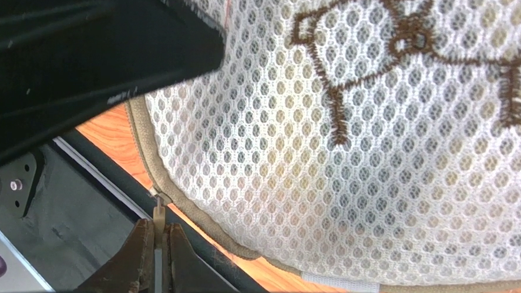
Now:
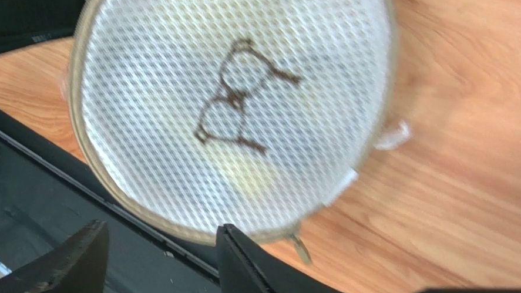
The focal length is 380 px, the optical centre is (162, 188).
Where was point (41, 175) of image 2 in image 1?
[95, 195]
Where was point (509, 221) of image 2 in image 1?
out of view
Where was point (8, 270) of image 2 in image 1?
[53, 289]
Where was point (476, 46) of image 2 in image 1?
out of view
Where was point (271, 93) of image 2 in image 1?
moved
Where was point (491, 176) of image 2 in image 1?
out of view
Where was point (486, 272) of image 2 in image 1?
out of view
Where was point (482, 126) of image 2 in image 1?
out of view
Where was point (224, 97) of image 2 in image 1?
moved
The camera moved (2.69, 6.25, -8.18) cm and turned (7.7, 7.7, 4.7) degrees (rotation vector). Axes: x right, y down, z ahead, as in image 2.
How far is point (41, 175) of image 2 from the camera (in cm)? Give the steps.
In image 1: (95, 195)
Lens distortion: small
With the camera's turn undone = (95, 195) rotated by (-7.7, -7.7, -4.7) degrees = (42, 256)
Parallax in y = 256 - 175 = 81 px
Pixels from centre = 256 - 188 = 68 px
Depth = (focal length · move down - pixels from centre · move ahead) / parallax = (380 · 6.25 - 68 · (-8.18)) / 81 = (2375 - (-556.24)) / 81 = 2931.24 / 81 = 36.2 cm
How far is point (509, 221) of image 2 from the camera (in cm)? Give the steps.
In image 1: out of view, so can't triangulate
Depth by eye ≈ 21.3 cm
